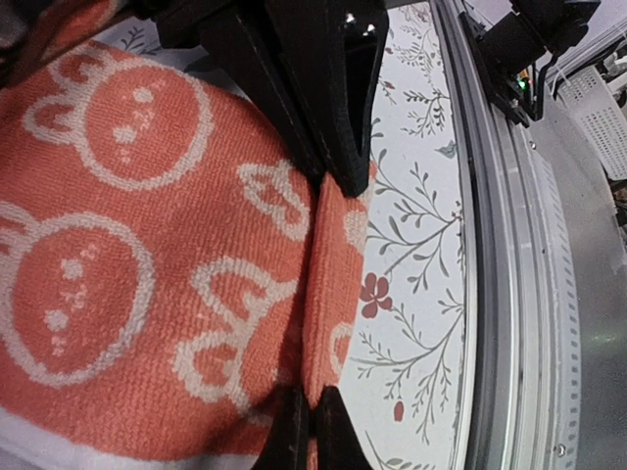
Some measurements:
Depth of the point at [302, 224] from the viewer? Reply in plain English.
The camera is separated from the point at [302, 224] by 11.0 cm.
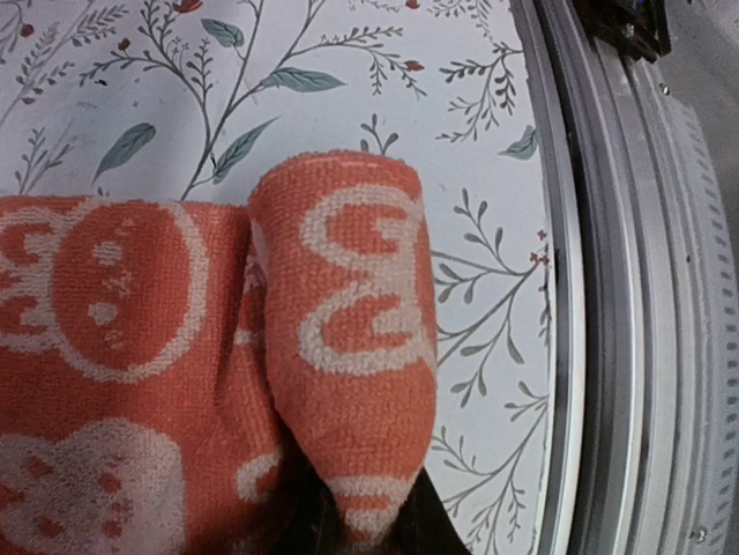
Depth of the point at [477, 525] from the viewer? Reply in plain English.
The camera is separated from the point at [477, 525] by 10.9 cm.
